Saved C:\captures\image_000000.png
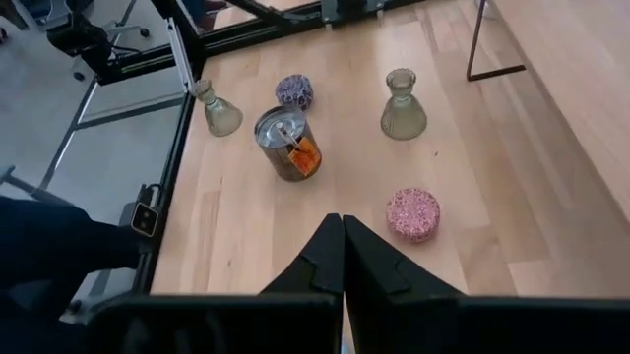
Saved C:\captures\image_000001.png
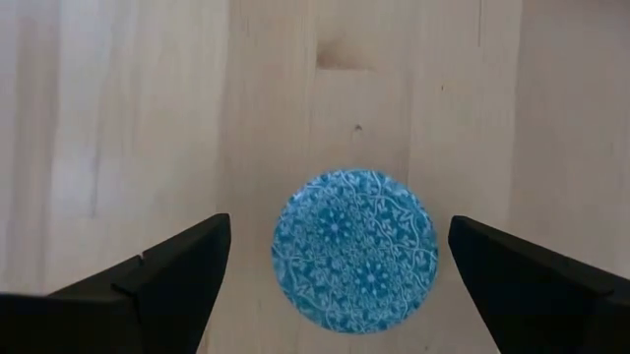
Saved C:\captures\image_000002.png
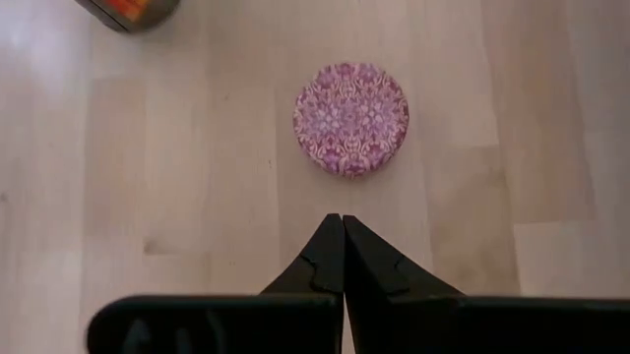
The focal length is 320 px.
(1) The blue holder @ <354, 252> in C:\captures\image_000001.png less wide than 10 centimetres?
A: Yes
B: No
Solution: A: Yes
